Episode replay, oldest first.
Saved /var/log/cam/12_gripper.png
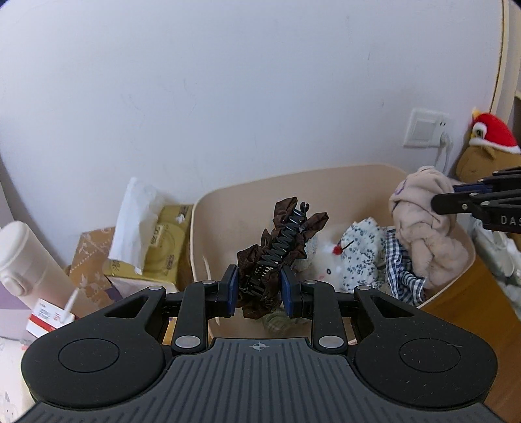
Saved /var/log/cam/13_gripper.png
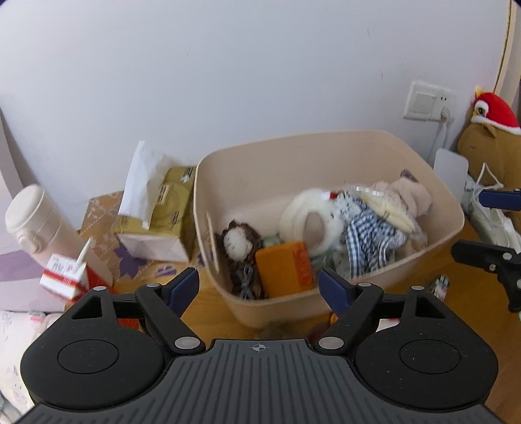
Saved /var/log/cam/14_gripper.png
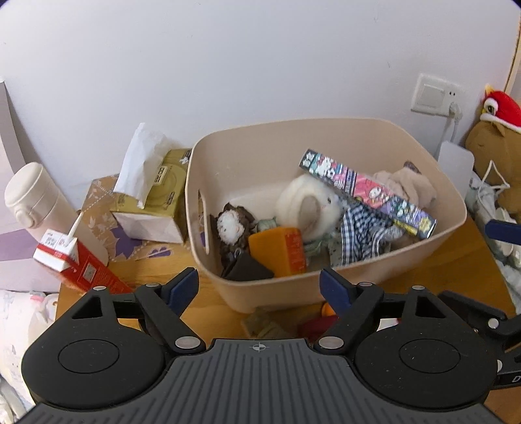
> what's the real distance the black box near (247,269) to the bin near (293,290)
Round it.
From the black box near (247,269) to the bin near (293,290) it is 2 inches.
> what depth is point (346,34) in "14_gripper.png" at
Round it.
The photo places point (346,34) in "14_gripper.png" at a depth of 10 inches.
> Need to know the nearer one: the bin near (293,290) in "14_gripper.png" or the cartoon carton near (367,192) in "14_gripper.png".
Of the two, the bin near (293,290) in "14_gripper.png" and the cartoon carton near (367,192) in "14_gripper.png", the one nearest the camera is the bin.
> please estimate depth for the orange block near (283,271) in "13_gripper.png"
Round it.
The orange block near (283,271) in "13_gripper.png" sits 9 inches from the camera.
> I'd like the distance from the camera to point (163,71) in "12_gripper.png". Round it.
The camera's distance to point (163,71) in "12_gripper.png" comes out to 9 inches.
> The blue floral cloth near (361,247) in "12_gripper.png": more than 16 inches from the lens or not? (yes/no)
No.
